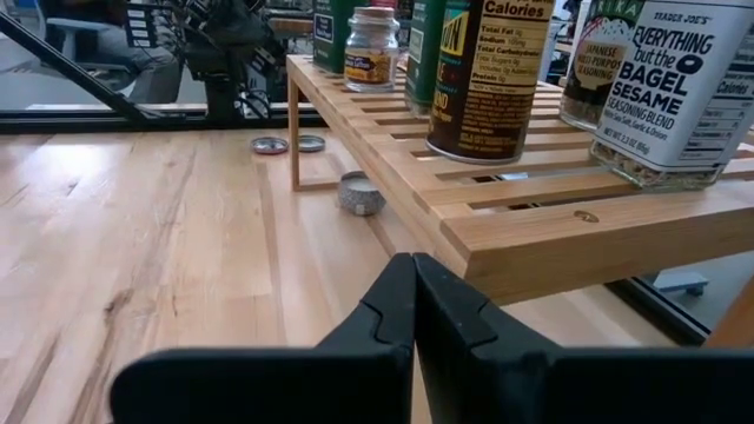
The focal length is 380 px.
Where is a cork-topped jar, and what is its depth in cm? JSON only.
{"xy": [372, 41], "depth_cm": 28.4}
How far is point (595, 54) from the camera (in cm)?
23.4
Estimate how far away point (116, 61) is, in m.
2.335
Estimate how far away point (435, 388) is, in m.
0.082
